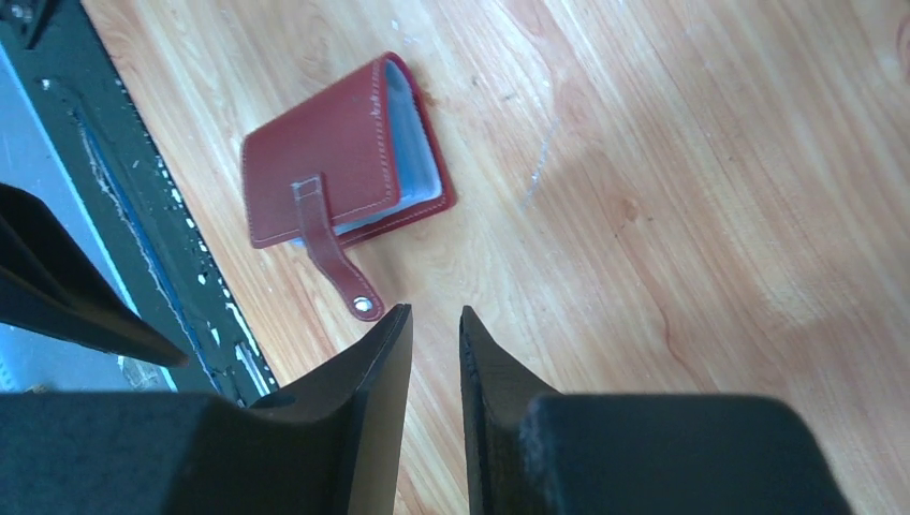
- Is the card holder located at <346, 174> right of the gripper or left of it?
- left
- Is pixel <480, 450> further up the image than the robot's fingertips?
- no
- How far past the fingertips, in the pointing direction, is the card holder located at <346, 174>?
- around 3.2 inches
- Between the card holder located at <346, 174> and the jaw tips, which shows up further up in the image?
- the card holder located at <346, 174>
